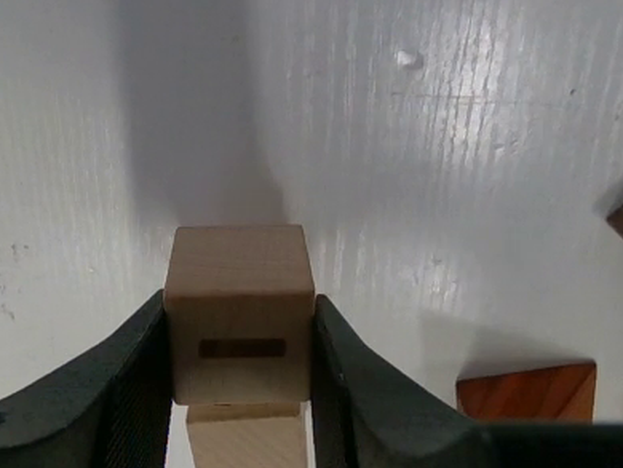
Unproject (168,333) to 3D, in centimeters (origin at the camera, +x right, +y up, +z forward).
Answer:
(-2.9, -2.0, 12.6)

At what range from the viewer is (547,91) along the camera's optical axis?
0.149 metres

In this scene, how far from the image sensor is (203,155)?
15.2 centimetres

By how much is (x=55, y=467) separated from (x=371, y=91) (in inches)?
4.36

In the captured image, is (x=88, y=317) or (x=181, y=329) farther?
(x=88, y=317)

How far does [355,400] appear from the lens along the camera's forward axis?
0.084 metres

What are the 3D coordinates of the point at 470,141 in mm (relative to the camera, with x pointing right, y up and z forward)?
(38, 22, 154)

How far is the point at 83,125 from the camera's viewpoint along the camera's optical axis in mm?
147

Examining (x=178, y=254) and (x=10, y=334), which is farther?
(x=10, y=334)

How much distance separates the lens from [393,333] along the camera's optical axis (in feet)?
0.598

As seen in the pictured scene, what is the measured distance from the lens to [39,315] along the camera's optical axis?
0.173 m

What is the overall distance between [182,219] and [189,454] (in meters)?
0.087

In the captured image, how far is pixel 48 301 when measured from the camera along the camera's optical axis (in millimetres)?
171

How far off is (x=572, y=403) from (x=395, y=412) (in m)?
0.124

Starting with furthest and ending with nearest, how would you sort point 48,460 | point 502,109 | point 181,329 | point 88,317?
1. point 88,317
2. point 502,109
3. point 181,329
4. point 48,460

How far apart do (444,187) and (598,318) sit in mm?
64

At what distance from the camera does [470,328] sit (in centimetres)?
18.2

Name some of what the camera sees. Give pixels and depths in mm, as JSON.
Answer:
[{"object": "light tan block", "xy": [242, 315], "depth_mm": 128}]
